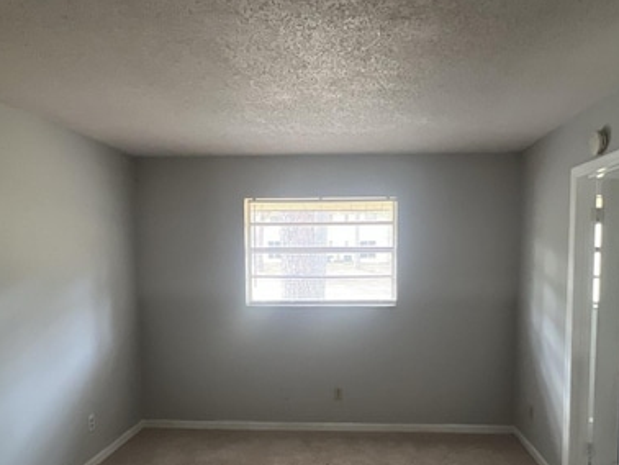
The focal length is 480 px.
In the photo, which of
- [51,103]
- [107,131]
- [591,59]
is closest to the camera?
[591,59]

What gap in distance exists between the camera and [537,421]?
3.31 metres

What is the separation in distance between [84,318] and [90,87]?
1.68 meters

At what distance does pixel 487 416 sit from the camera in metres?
3.88

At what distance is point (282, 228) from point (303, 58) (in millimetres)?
2277

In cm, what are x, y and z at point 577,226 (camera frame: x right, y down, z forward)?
(163, -3, 283)

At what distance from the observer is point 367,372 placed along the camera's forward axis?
13.1ft

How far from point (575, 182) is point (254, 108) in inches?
76.7

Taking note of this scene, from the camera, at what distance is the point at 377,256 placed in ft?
13.6

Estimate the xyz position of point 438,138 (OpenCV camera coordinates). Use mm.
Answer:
(935, -660, 3499)

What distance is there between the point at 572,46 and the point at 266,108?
1.56 meters

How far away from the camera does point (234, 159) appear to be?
167 inches

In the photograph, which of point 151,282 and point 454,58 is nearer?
point 454,58

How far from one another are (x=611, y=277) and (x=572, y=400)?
0.80 meters

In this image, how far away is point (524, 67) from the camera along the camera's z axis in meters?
2.17

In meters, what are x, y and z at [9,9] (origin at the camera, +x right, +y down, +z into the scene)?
(-0.99, -0.73, 1.76)

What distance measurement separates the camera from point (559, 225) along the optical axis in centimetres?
310

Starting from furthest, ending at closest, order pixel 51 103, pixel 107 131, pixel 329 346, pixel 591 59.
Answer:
pixel 329 346 → pixel 107 131 → pixel 51 103 → pixel 591 59

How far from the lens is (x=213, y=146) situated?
3.81m

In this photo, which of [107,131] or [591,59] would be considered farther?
[107,131]

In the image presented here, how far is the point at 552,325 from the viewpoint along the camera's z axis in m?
3.14

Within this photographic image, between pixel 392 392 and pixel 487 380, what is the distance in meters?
0.82
